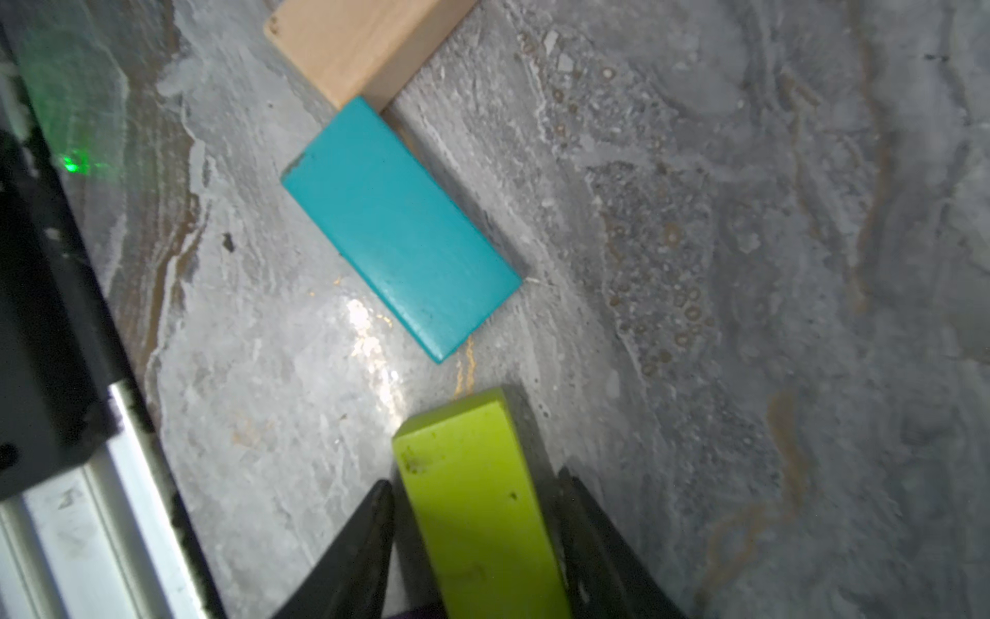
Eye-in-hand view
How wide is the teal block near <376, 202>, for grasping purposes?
roughly 2.8 cm

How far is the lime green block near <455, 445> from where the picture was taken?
roughly 7.9 cm

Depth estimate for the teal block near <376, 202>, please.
roughly 8.5 cm

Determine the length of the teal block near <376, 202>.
roughly 5.9 cm

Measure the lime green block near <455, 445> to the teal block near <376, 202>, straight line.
roughly 5.7 cm

